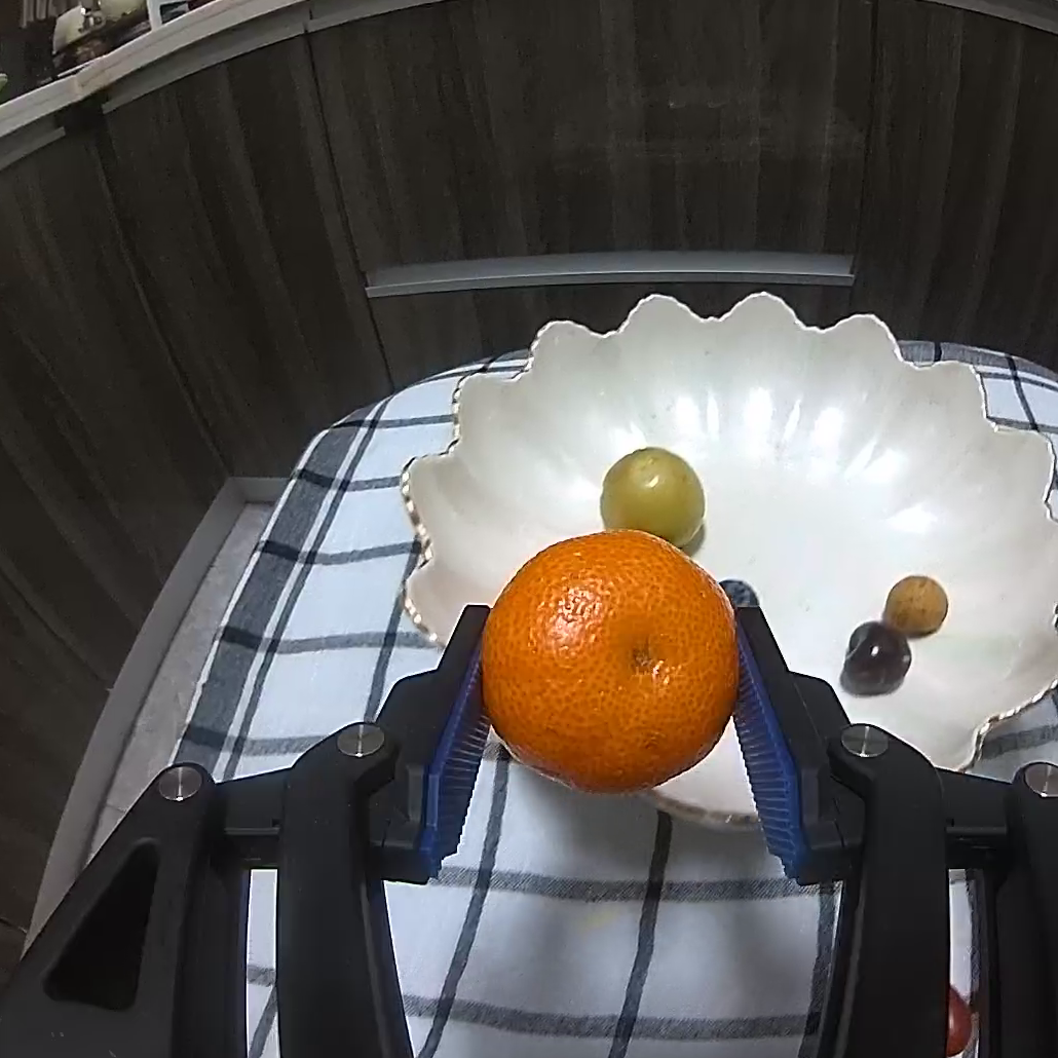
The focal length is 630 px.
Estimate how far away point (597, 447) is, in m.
0.334
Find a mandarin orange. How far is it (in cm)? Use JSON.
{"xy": [611, 663], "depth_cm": 8.9}
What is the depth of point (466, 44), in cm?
52.5
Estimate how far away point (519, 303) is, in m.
0.726
